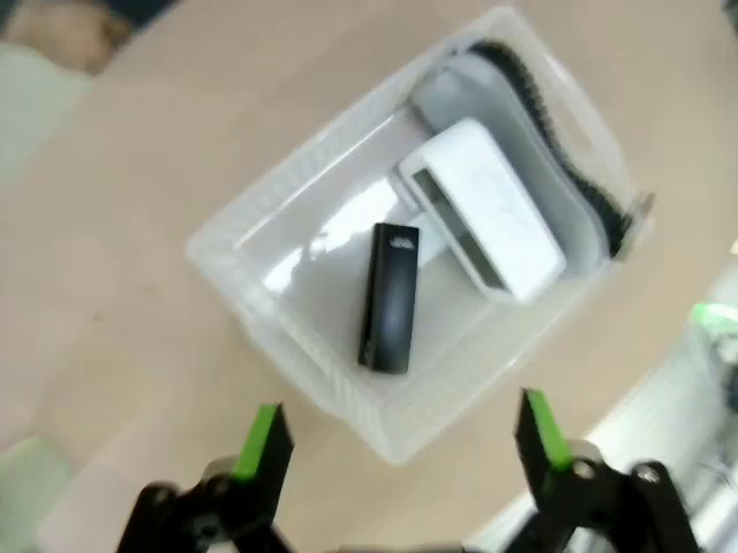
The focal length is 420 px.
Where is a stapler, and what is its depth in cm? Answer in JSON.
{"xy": [389, 297], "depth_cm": 30.8}
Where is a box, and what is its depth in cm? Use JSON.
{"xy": [484, 207], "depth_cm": 27.7}
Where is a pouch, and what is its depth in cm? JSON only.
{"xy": [577, 220], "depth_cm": 26.7}
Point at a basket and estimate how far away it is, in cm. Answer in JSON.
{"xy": [248, 259], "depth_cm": 33.0}
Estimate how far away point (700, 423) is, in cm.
62.3
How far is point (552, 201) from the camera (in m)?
0.272
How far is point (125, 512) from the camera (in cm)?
33.5
